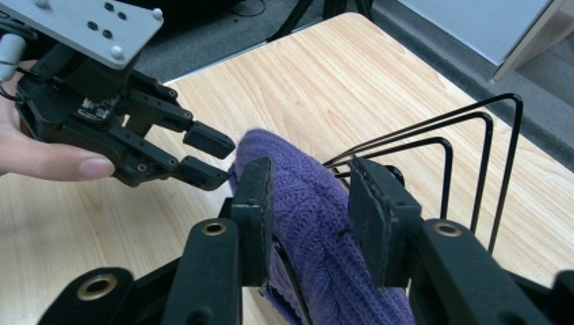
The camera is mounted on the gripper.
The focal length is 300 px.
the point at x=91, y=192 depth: 0.318 m
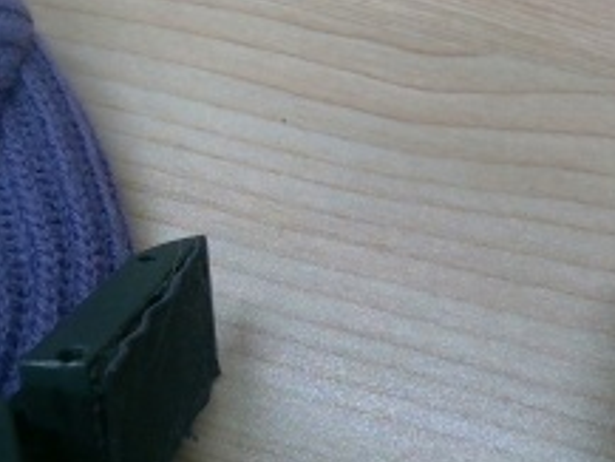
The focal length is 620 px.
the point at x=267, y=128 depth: 0.126 m
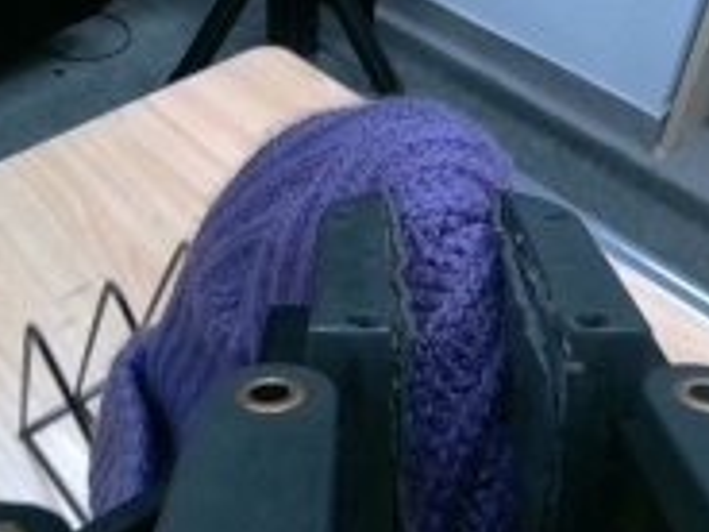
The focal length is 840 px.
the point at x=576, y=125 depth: 1.618 m
